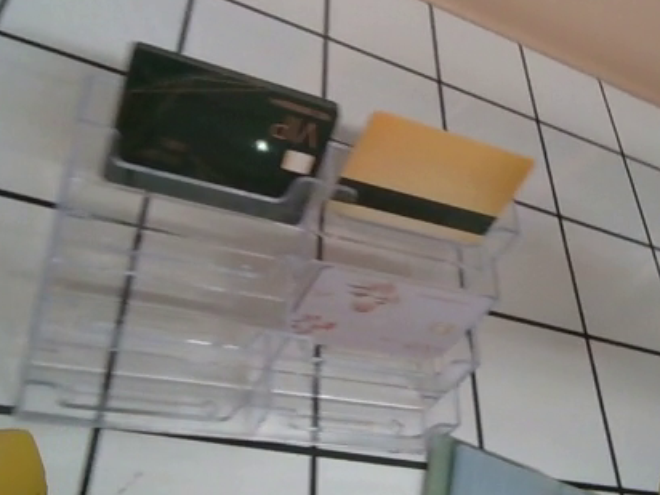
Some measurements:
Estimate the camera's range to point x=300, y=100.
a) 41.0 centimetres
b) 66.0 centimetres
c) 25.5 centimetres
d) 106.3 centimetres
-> c) 25.5 centimetres
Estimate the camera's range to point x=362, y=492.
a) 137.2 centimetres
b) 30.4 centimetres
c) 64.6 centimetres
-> b) 30.4 centimetres
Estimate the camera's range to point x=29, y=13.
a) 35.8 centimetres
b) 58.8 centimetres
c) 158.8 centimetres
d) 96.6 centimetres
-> a) 35.8 centimetres
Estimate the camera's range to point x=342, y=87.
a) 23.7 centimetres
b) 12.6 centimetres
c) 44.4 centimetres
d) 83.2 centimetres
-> c) 44.4 centimetres
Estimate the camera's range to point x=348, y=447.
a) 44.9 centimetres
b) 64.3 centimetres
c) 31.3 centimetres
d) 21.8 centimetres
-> c) 31.3 centimetres
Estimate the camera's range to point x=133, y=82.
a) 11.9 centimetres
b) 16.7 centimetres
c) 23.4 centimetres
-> c) 23.4 centimetres
